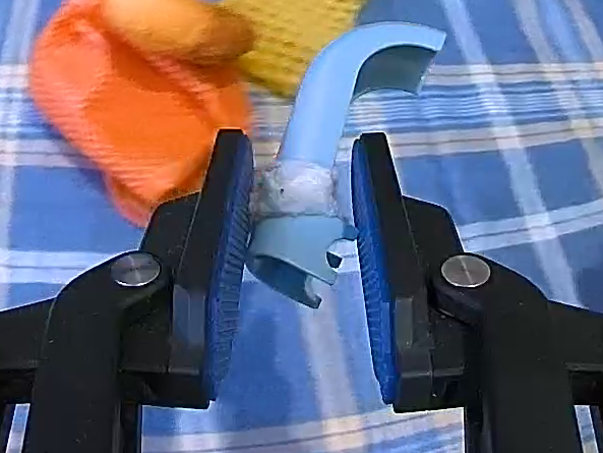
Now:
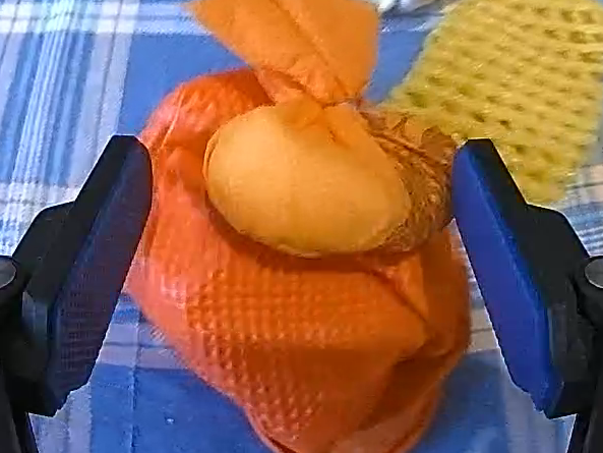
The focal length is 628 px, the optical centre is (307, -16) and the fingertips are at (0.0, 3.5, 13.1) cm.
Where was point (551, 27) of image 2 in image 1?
out of view
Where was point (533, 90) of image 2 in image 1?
[301, 13]
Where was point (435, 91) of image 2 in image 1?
[234, 8]
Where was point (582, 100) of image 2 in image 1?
[335, 22]
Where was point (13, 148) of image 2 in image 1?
out of view
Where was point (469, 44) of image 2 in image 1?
out of view
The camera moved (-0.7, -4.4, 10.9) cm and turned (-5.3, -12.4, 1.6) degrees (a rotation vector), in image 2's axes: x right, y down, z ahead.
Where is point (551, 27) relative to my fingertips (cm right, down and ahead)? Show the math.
Match in image 1: out of view, so can't triangulate
Depth ≈ 18.7 cm
Right of the camera ≈ 7.7 cm
Down from the camera ≈ 1.4 cm
Offset = (right, down, depth) - fingertips = (7.7, 1.4, 18.7) - (0.0, 3.5, 13.1) = (7.7, -2.1, 5.6) cm
Would closing now pinch that exact spot? no
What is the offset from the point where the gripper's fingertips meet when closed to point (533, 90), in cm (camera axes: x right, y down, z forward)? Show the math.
Match in image 1: (301, 13)
Lens distortion: noticeable, but triangulation still works here
With the camera's turn undone = (301, 13) rotated by (5.3, 12.4, -1.6) degrees = (439, -47)
Parallax in y = -47 - 90 = -137 px
Pixels from centre = -47 - (-16) = -31 px
Depth = (focal length × move down - pixels from centre × move ahead) / parallax = (628 × (-4.4) - (-31) × 10.9) / (-137) = (-2763.2 - (-337.9)) / (-137) = -2425.3 / (-137) = 17.7 cm
Right of the camera ≈ 6.7 cm
Down from the camera ≈ 3.1 cm
Offset = (right, down, depth) - fingertips = (6.7, 3.1, 17.7) - (0.0, 3.5, 13.1) = (6.7, -0.4, 4.6) cm
Would closing now pinch that exact spot? no
